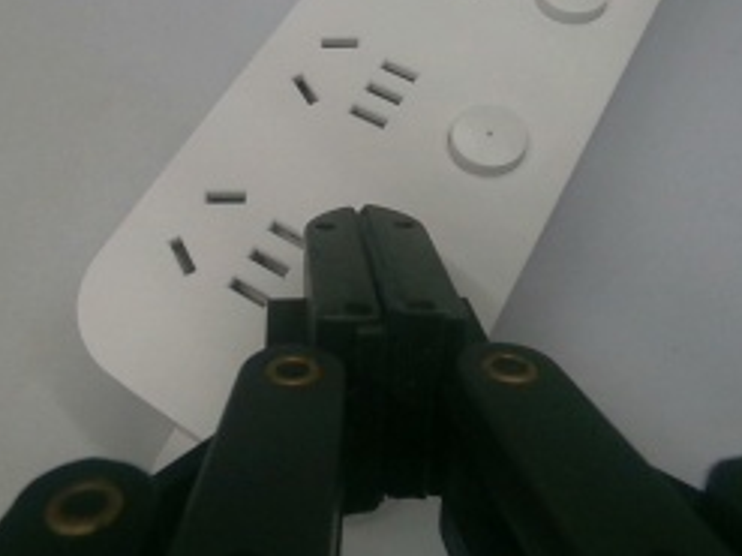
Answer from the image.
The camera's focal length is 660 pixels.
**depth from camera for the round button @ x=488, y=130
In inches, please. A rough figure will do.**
5 in or so.

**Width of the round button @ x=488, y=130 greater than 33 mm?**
no

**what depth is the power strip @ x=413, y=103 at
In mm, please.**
Close to 128 mm.

